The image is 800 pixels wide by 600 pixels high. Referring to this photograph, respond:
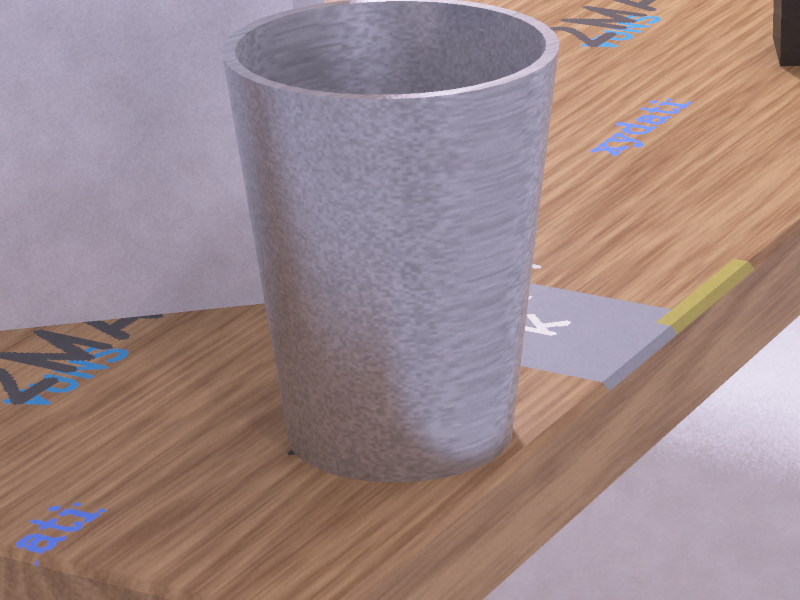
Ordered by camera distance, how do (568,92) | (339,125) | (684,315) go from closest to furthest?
1. (339,125)
2. (684,315)
3. (568,92)

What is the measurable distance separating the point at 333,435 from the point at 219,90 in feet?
0.393

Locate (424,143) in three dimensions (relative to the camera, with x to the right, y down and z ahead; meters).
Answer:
(0.005, -0.034, 0.646)

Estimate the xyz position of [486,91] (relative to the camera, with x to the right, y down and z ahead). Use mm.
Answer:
(19, -45, 647)

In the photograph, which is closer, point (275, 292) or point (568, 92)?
point (275, 292)

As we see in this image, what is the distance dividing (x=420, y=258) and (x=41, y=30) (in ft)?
0.468

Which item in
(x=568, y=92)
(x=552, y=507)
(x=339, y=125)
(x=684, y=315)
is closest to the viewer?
(x=339, y=125)

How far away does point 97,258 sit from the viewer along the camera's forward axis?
0.775 m

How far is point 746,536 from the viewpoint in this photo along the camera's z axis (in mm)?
2543

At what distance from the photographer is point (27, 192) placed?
0.765 m

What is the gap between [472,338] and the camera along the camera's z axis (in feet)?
2.216

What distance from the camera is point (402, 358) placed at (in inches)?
26.45

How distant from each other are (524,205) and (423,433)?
57mm

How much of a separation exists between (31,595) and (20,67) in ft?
0.505

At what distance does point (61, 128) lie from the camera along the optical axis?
760 millimetres

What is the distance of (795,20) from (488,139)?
331 millimetres

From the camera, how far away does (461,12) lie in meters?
0.705

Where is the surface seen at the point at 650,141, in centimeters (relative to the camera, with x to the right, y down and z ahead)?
(7.6, -4.8, 90.2)

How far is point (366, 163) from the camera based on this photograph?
648mm

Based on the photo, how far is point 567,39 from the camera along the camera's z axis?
3.279 feet

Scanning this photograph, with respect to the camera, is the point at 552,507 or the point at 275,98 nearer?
the point at 275,98

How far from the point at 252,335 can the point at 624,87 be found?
0.225 m
